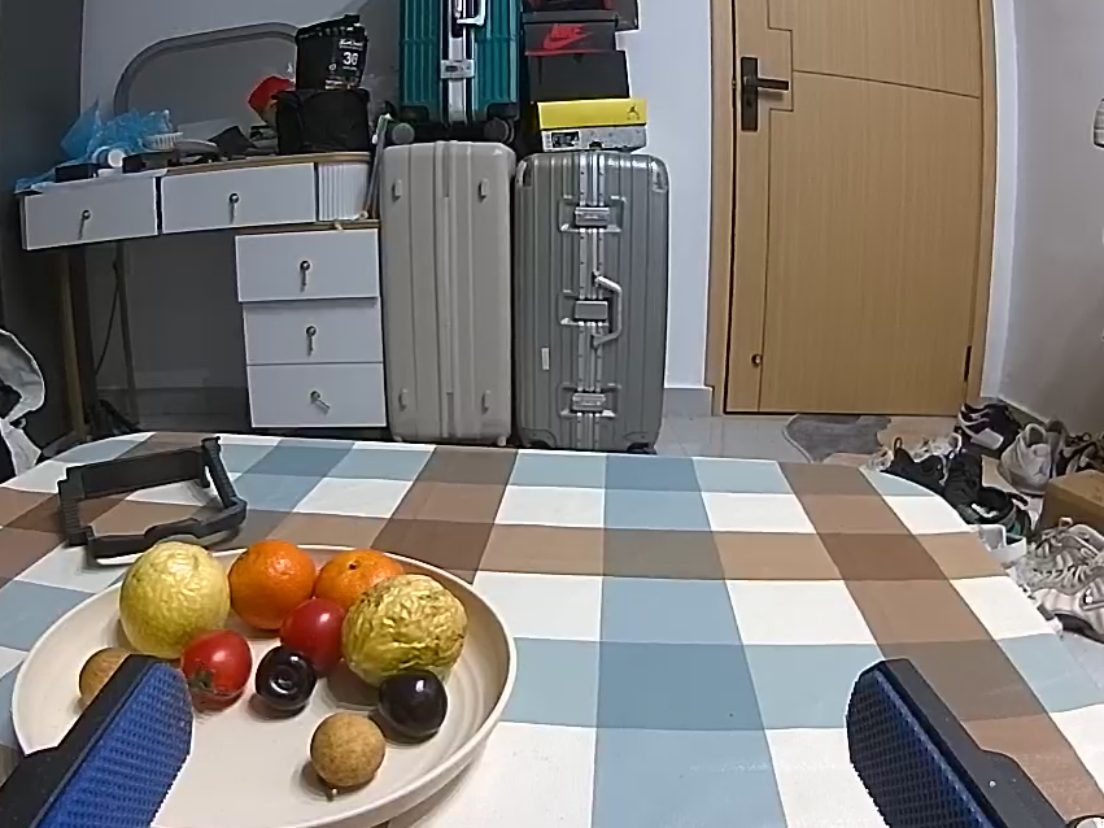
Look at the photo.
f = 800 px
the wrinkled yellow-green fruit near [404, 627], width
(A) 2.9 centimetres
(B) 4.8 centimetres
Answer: (B) 4.8 centimetres
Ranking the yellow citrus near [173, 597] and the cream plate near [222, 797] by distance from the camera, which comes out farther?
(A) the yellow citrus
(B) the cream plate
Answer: (A) the yellow citrus
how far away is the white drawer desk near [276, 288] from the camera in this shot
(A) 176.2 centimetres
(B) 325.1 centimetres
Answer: (A) 176.2 centimetres
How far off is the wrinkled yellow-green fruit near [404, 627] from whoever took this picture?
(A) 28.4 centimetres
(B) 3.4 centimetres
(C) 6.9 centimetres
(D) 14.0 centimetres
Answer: (A) 28.4 centimetres
